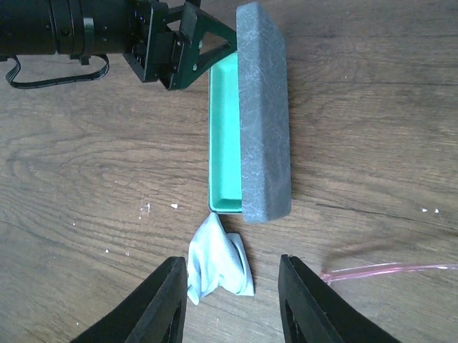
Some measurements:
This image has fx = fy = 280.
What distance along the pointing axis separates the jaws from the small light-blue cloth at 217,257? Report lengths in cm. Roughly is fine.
14
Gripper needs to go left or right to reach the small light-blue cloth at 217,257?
left
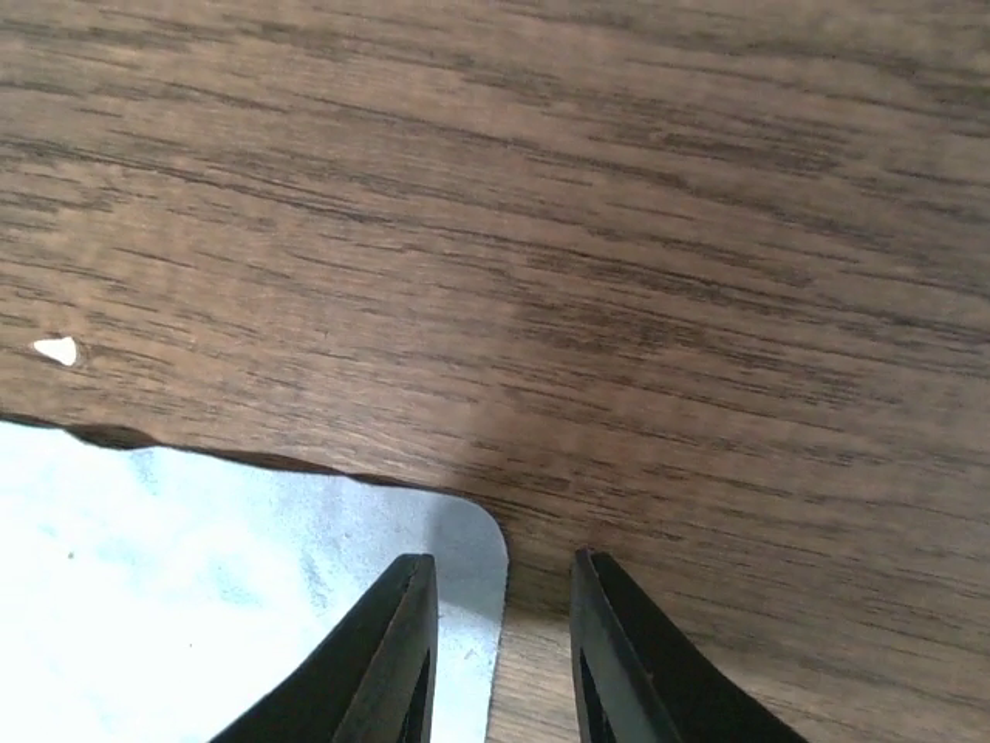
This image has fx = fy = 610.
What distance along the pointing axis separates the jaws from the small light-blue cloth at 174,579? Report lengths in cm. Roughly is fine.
1
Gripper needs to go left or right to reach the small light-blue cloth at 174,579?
left
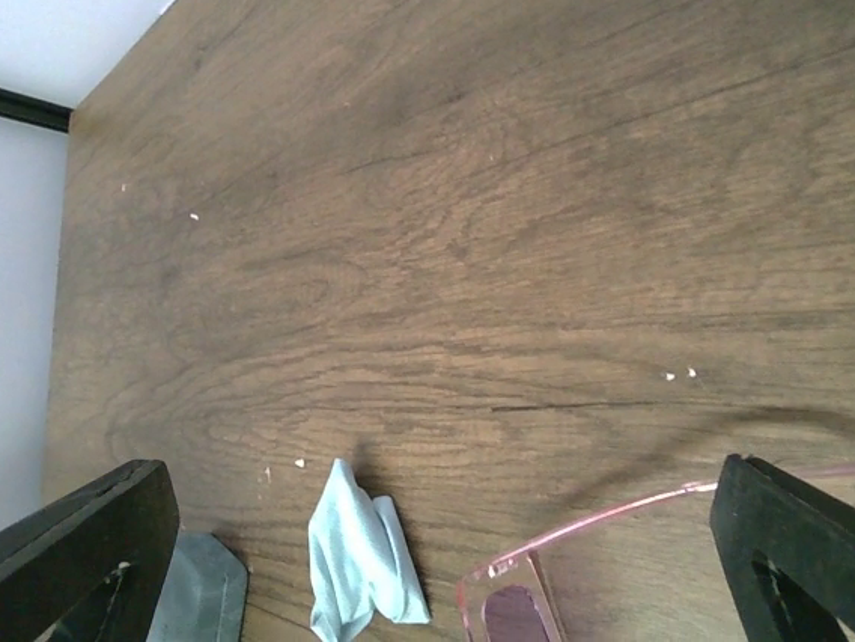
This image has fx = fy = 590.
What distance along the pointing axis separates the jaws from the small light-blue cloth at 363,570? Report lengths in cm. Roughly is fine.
13
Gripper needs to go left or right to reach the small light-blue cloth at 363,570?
left
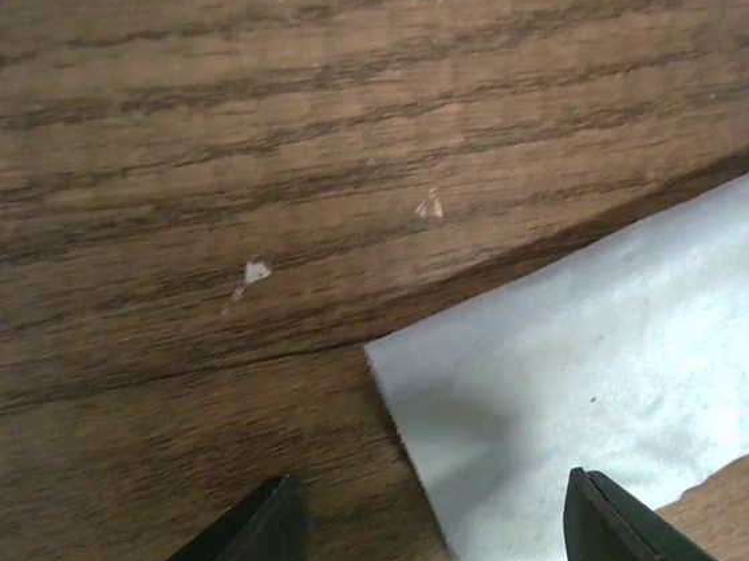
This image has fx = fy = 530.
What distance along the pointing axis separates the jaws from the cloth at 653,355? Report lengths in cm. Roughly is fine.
3
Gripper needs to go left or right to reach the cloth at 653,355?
right
